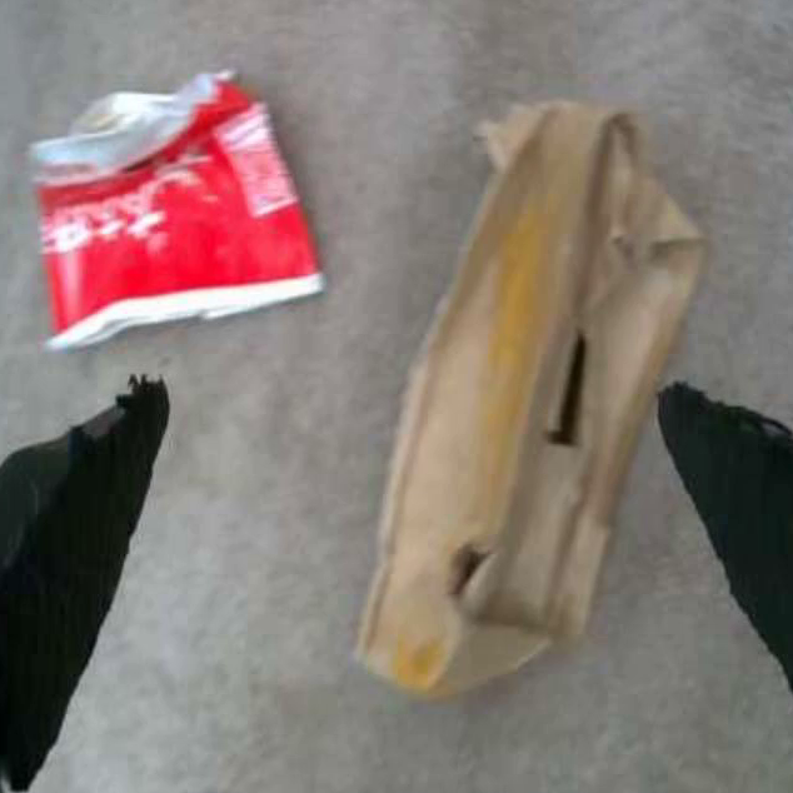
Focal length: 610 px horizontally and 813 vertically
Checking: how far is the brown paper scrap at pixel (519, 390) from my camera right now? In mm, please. Approx. 212 mm
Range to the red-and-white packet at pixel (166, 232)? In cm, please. Approx. 32.0 cm
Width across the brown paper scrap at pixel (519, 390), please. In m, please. Approx. 0.099 m
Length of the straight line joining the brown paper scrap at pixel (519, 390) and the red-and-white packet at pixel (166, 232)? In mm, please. Approx. 203 mm
